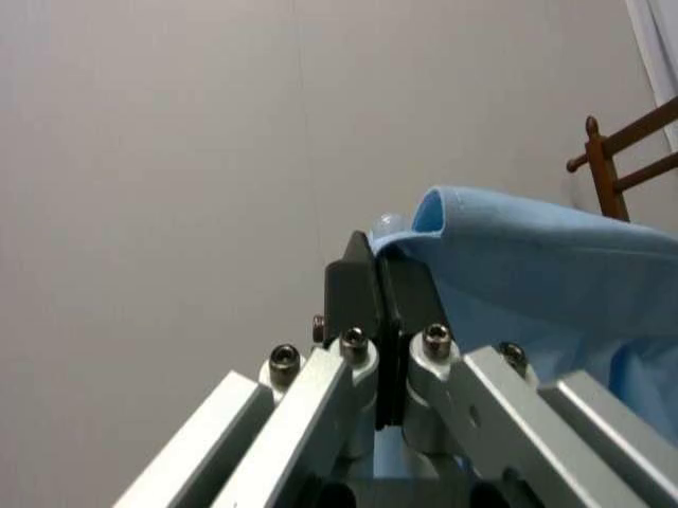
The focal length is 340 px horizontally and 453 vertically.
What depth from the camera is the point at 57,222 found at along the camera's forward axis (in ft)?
2.19

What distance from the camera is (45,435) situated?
60.5cm

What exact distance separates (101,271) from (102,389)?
0.17 meters

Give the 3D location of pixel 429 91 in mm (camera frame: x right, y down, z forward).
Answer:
(249, -329, 913)

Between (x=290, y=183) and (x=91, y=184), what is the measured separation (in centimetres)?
40.7

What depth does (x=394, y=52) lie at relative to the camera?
91.2 centimetres

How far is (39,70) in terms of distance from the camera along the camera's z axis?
0.71 metres

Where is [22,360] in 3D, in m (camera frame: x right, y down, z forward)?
(-0.567, 0.141, 0.617)

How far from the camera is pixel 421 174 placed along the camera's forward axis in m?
0.86

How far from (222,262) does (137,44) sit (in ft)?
1.41

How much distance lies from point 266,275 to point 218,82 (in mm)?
364

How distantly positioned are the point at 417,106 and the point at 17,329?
93.1 cm

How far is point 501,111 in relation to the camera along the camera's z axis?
0.95 meters

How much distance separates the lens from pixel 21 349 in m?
0.62

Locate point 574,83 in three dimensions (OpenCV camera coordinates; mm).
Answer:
(712, -388, 1016)

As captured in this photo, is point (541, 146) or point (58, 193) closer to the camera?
point (58, 193)

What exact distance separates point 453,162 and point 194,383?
72.2cm

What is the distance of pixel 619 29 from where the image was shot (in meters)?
1.09

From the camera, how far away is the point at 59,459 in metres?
0.60

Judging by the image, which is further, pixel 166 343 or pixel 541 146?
pixel 541 146

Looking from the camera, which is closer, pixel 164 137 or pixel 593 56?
pixel 164 137
